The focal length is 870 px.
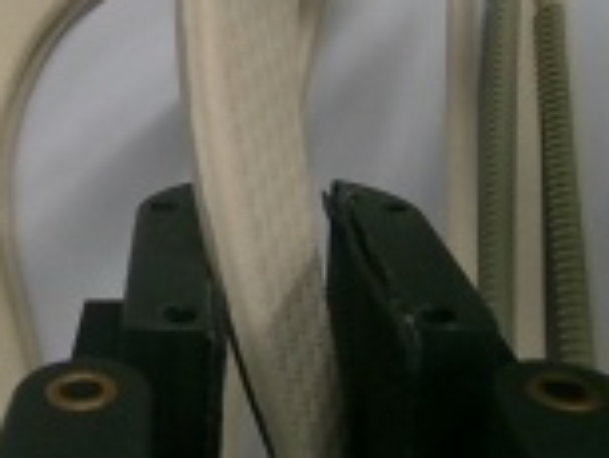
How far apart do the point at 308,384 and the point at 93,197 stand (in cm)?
7.8

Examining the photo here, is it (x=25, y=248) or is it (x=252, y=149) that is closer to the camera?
(x=252, y=149)

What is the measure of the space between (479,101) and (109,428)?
0.502 ft

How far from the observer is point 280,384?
8.6 cm

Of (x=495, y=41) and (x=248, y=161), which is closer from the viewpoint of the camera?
(x=248, y=161)

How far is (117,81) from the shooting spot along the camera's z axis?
166 millimetres

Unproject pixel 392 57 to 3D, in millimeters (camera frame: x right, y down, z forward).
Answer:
(19, -39, 199)

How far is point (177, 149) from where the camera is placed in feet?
0.538

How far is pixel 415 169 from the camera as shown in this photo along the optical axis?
18.5 cm

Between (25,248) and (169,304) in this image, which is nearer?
(169,304)

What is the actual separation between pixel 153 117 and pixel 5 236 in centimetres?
4.1

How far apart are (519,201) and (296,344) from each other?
0.109 meters

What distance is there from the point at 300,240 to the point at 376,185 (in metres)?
0.092

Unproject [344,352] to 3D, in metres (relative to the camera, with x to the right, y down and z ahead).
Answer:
(0.004, 0.013, 0.092)

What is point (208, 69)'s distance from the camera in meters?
0.081

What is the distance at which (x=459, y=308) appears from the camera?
80 mm

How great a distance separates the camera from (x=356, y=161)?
0.180m

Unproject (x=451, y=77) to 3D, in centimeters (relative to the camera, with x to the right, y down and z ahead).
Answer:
(3.3, -3.4, 20.2)

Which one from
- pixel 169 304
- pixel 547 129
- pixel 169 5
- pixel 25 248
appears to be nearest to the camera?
pixel 169 304

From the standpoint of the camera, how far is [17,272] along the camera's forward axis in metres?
0.139

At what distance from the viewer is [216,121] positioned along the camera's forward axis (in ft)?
0.268

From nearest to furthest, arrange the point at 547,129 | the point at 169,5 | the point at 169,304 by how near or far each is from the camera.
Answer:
the point at 169,304 → the point at 169,5 → the point at 547,129
